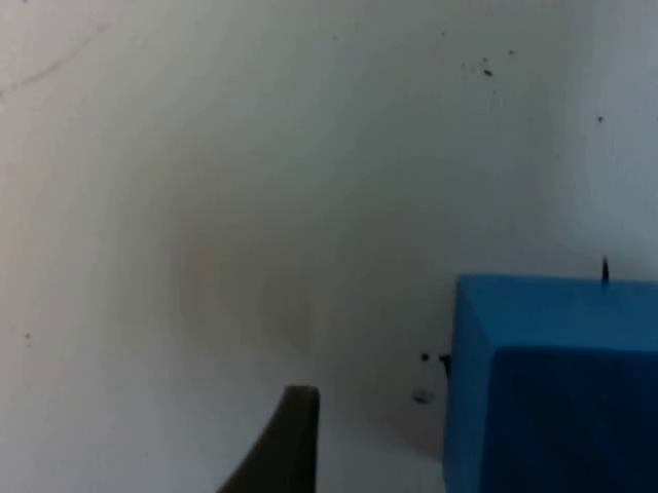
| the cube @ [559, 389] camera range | 9.0 cm |
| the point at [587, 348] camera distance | 8.8 cm |
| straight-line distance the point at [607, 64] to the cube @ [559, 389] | 6.9 cm |
